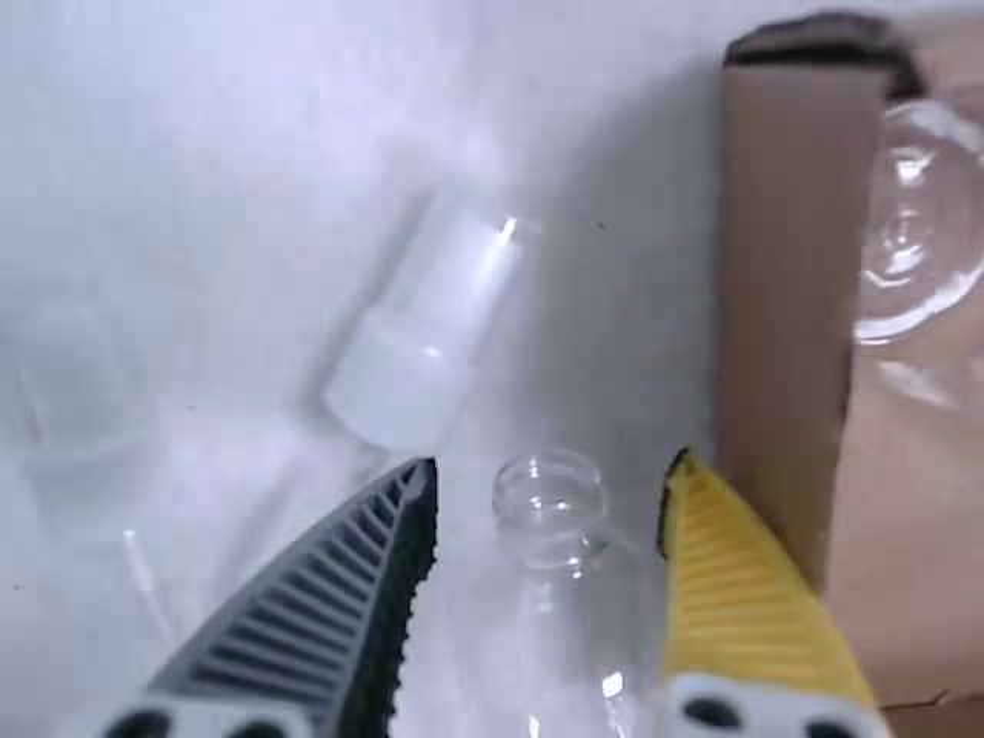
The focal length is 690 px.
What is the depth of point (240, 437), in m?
0.138
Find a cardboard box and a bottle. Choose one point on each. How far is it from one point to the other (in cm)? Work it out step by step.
Cardboard box: at (866, 477), depth ≈ 14.3 cm
Bottle: at (555, 652), depth ≈ 16.0 cm
Difference in the image plane ≈ 7.6 cm
Depth difference = 16.0 - 14.3 = 1.7 cm
Straight-line distance = sqrt(difference in the image plane^2 + depth difference^2) = sqrt(7.6^2 + 1.7^2) = 7.8 cm
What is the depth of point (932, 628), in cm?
15.6
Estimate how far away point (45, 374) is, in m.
0.132
